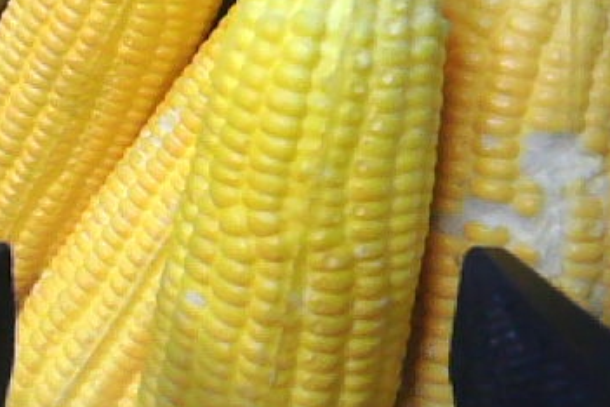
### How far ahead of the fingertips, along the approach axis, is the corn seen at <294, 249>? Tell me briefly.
About 2.9 centimetres.

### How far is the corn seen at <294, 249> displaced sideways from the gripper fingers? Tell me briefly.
From here, 0.9 centimetres right.

